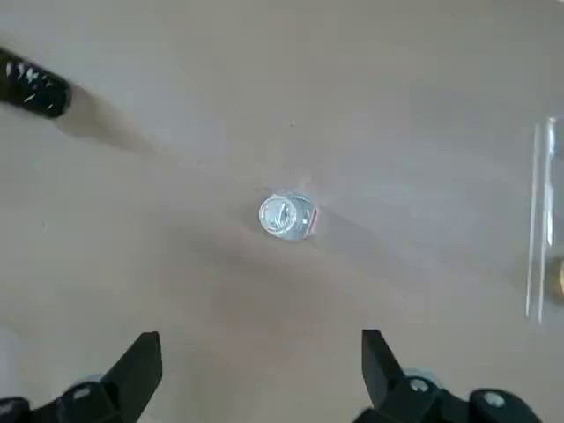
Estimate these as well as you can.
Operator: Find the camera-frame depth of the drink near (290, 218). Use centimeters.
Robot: approx. 38.7 cm
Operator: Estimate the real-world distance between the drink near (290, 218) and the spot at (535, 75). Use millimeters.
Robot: approx. 435 mm
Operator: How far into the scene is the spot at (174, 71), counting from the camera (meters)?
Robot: approx. 0.614 m
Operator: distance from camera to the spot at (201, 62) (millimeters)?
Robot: approx. 604 mm
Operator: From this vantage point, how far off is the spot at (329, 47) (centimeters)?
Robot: approx. 56.1 cm
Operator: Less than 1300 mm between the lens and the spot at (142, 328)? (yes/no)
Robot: yes
